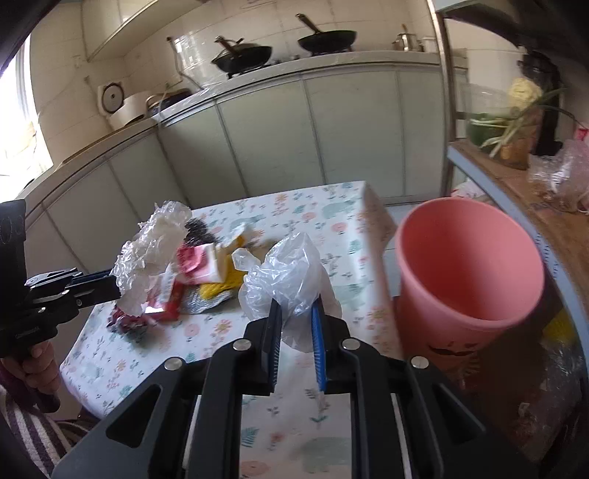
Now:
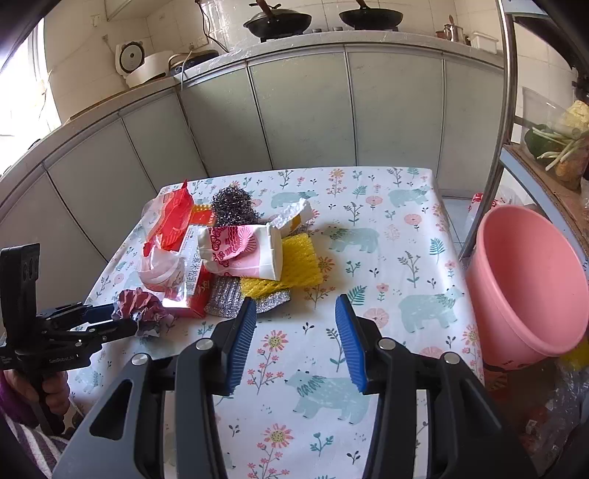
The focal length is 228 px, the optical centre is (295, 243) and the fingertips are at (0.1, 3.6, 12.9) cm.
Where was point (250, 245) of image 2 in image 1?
[203, 259]
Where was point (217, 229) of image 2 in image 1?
[182, 250]
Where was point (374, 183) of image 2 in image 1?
[312, 201]
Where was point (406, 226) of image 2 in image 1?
[331, 234]
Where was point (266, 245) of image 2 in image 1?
[212, 258]
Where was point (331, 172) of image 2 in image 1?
[276, 198]
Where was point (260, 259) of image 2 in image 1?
[209, 268]
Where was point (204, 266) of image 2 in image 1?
[176, 278]
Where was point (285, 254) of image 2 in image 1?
[229, 264]
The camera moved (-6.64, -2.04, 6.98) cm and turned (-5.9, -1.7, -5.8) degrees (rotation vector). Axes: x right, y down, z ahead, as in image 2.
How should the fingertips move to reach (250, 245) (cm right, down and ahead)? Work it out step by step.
Same point in image 1: (203, 259)
Lens distortion: too large to triangulate
Estimated depth ≈ 19.8 cm
Right of the camera = (x - centre x) * depth / focal length = (250 - 295) * 19.8 / 228 = -3.9 cm
Down from the camera = (y - centre y) * depth / focal length = (245 - 243) * 19.8 / 228 = 0.2 cm
Offset = (right, down, depth) - fingertips = (-3.9, 0.2, 19.8) - (0.1, 3.6, 12.9) = (-4.0, -3.4, 6.9) cm
Would the fingertips close on that exact spot? no
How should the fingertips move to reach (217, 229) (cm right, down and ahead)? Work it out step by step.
Same point in image 1: (182, 250)
Lens distortion: too large to triangulate
Estimated depth ≈ 20.4 cm
Right of the camera ≈ -7.2 cm
Down from the camera ≈ -1.2 cm
Offset = (right, down, depth) - fingertips = (-7.2, -1.2, 20.4) - (0.1, 3.6, 12.9) = (-7.3, -4.8, 7.5) cm
Would the fingertips close on that exact spot? no
